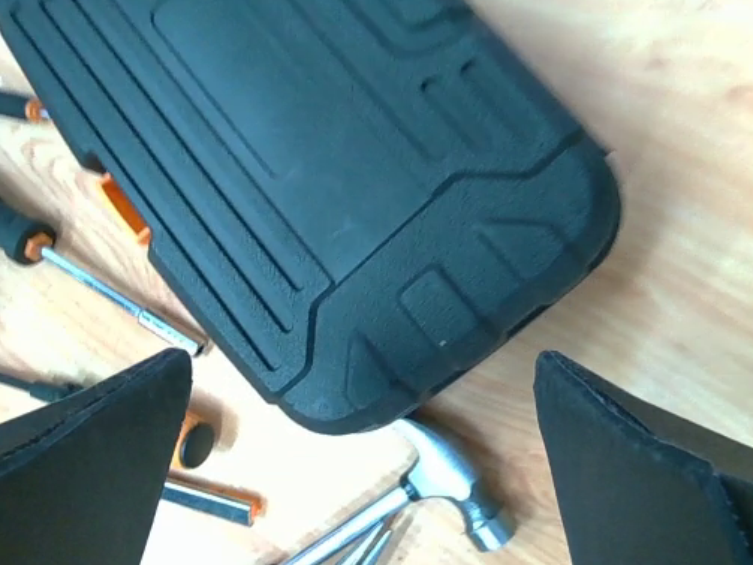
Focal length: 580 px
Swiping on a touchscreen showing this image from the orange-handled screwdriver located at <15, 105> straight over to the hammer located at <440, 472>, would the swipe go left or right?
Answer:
Right.
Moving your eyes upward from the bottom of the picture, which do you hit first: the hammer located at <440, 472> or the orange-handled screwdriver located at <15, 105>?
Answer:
The hammer.
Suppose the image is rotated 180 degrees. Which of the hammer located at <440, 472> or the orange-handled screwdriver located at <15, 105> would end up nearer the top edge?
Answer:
The hammer.
